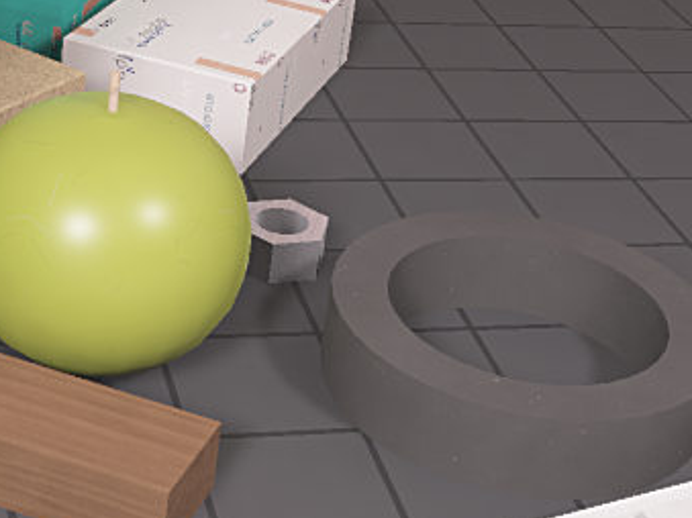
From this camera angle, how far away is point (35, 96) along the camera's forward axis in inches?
19.36

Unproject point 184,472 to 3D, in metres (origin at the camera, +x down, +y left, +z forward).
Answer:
(0.048, 0.036, 0.376)

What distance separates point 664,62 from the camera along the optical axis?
69.0cm

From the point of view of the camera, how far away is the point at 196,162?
41.2 cm

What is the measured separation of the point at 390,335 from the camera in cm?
42.9

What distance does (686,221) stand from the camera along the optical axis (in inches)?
22.22

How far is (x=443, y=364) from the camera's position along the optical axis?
421 mm

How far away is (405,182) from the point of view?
56.1 cm

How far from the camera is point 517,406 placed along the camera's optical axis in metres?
0.408
